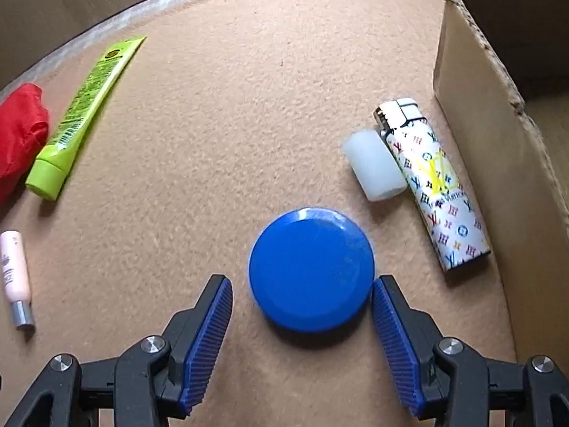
After rotating the frame by 180°, which direction from the blue round lid @ (312, 264), left or right, would you look to find the lighter @ (455, 231)?
left
If the picture were rotated 270 degrees clockwise, would the lighter @ (455, 231) appear above or below the blue round lid @ (312, 264)?
above
